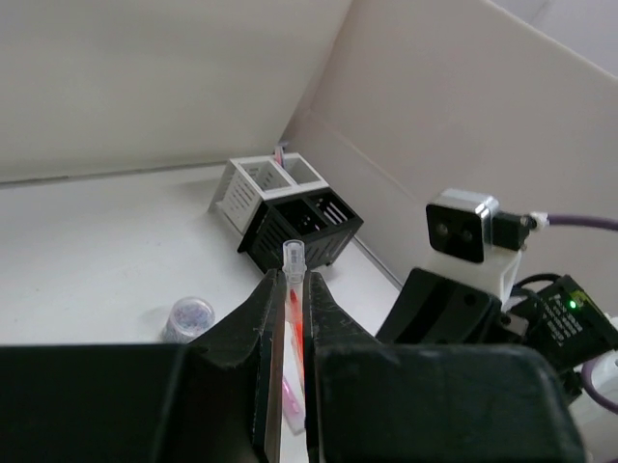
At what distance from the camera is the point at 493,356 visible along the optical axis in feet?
0.110

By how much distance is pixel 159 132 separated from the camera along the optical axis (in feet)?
2.374

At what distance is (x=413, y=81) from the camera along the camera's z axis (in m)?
0.806

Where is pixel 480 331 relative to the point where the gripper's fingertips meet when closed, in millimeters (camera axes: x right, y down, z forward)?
(102, 38, 66)

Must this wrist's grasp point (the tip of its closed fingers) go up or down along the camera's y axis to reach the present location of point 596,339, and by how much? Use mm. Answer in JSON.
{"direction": "down", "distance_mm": 53}

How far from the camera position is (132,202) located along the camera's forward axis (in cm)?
66.9

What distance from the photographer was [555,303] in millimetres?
266

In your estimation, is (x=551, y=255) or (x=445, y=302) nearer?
(x=445, y=302)

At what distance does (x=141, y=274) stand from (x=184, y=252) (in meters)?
0.088

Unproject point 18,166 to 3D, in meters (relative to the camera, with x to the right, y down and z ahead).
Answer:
(-0.461, -0.111, 0.588)

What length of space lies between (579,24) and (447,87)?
1201 millimetres

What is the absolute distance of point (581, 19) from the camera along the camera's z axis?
1.481 meters

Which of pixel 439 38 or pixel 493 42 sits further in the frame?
pixel 439 38

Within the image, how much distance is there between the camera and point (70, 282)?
512 millimetres

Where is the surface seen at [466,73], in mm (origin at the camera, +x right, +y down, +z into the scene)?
(304, -320, 735)

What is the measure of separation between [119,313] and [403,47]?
2.439 ft

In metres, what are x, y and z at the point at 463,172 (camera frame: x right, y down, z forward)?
(0.317, -0.136, 0.788)

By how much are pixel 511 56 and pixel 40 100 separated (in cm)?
77.9

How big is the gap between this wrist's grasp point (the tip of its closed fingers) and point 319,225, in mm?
529

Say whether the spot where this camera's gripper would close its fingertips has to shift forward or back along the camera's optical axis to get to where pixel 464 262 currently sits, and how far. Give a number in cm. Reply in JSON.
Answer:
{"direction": "forward", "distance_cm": 10.1}

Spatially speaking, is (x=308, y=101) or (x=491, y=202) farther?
(x=308, y=101)

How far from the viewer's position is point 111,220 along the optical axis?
0.618 m

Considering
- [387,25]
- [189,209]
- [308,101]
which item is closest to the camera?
[189,209]

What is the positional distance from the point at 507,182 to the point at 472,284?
1.934ft

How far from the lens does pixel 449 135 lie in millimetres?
788

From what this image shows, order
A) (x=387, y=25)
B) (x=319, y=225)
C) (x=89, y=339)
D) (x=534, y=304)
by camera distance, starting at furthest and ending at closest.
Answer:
(x=387, y=25)
(x=319, y=225)
(x=89, y=339)
(x=534, y=304)

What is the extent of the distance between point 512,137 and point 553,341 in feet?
1.860
